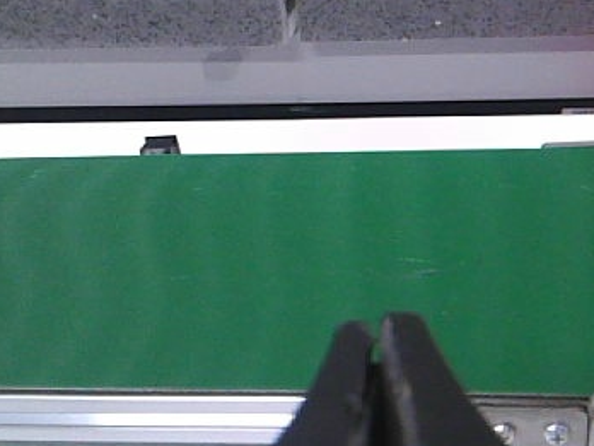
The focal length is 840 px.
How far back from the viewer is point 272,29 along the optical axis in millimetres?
530

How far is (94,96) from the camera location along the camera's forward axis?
1.974 feet

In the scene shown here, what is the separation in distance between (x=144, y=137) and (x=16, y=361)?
26.9 cm

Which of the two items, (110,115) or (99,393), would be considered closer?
(99,393)

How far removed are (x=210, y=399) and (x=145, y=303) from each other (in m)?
0.054

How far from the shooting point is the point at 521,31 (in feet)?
1.648

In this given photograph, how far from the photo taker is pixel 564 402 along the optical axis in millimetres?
247

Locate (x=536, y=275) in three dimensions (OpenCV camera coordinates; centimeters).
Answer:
(8.4, 1.9, 29.2)

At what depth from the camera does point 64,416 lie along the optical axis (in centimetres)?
27.8

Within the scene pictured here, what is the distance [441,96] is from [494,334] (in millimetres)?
310

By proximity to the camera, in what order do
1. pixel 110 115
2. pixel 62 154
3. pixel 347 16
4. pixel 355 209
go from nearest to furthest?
pixel 355 209 < pixel 347 16 < pixel 62 154 < pixel 110 115

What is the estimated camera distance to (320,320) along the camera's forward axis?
287 mm

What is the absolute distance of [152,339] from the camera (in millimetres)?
290

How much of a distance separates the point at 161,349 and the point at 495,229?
130 millimetres

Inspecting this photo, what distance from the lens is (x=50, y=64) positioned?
589 millimetres

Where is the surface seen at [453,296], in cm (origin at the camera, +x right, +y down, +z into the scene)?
(5.4, 2.5, 28.9)

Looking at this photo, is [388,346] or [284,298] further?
[284,298]

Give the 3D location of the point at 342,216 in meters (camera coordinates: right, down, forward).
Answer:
(0.018, -0.003, 0.337)

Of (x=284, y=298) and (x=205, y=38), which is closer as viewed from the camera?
(x=284, y=298)

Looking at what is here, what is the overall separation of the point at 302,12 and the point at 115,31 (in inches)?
4.92

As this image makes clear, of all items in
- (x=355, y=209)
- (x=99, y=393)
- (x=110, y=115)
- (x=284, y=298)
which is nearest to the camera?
(x=99, y=393)

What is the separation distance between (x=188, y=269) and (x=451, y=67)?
0.940ft

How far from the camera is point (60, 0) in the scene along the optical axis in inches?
21.51
